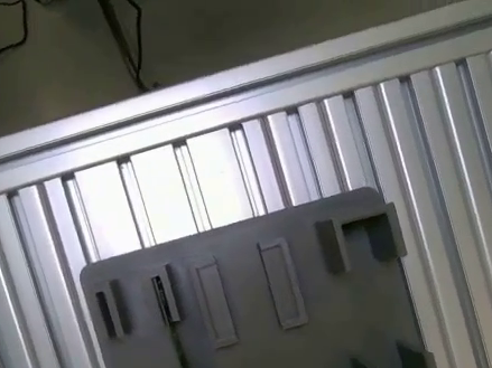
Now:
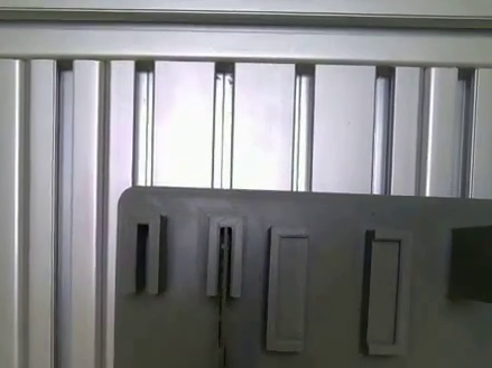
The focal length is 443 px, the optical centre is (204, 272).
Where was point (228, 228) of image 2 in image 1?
[156, 277]
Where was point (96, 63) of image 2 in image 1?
[34, 187]
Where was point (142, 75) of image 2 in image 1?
[69, 182]
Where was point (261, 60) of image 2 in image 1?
[146, 149]
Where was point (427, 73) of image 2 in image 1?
[265, 120]
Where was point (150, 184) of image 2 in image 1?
[98, 258]
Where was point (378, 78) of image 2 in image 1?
[234, 133]
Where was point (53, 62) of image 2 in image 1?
[3, 196]
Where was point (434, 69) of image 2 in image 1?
[269, 117]
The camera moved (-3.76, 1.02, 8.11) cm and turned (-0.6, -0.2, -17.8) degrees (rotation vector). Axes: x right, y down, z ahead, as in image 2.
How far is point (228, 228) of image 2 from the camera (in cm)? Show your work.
In image 1: (156, 277)
Lens distortion: small
Corrected for the turn = (156, 277) rotated by (0.6, 0.2, 17.8) degrees = (159, 258)
Disparity in x = 159 - 228 = -69 px
Pixels from centre = 159 - 204 = -45 px
Depth = (focal length * move right - pixels from centre * move ahead) / disparity = (443 * (-3.76) - (-45) * 8.11) / (-69) = (-1665.68 - (-364.95)) / (-69) = -1300.73 / (-69) = 18.9 cm
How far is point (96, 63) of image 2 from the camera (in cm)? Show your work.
In image 1: (34, 187)
Lens distortion: small
Corrected for the turn = (34, 187) rotated by (0.6, 0.2, 17.8) degrees = (70, 135)
Disparity in y = 135 - 63 = 72 px
Pixels from centre = 135 - 272 = -137 px
Depth = (focal length * move down - pixels from centre * move ahead) / disparity = (443 * 1.02 - (-137) * 8.11) / 72 = (451.86 - (-1111.07)) / 72 = 1562.93 / 72 = 21.7 cm
